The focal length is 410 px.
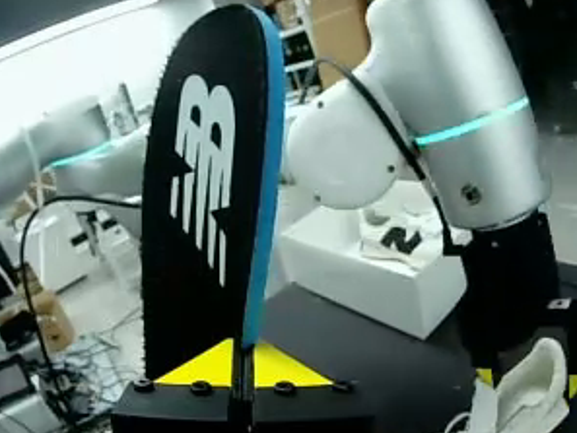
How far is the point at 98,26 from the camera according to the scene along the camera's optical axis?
4145 mm

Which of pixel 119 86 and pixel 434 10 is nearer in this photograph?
pixel 434 10

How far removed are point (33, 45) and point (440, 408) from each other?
16.315 feet

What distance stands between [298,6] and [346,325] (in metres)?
4.131

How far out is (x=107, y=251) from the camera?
11.190 ft

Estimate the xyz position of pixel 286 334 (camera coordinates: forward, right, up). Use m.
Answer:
(0.809, -0.001, -0.239)

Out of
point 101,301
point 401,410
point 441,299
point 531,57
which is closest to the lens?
point 401,410

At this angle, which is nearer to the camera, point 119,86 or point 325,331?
point 325,331

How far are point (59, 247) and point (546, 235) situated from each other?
12.935 feet

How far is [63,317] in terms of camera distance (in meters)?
2.673

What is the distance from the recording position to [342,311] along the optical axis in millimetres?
821

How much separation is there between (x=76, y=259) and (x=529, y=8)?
5063mm

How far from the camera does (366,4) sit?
3.180 metres

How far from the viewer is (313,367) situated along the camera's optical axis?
700mm

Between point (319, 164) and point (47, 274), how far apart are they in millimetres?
3844

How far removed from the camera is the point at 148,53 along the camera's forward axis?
177.67 inches

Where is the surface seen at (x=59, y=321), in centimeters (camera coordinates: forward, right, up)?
(252.6, -160.1, -76.9)

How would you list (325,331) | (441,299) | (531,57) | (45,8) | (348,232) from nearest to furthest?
(441,299) < (325,331) < (348,232) < (531,57) < (45,8)

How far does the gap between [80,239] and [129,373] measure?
82.92 inches

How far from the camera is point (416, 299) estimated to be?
0.637 meters

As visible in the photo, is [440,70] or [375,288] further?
[375,288]

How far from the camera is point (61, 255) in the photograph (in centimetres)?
346.2

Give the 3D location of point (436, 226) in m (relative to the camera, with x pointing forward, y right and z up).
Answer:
(0.844, 0.317, -0.023)
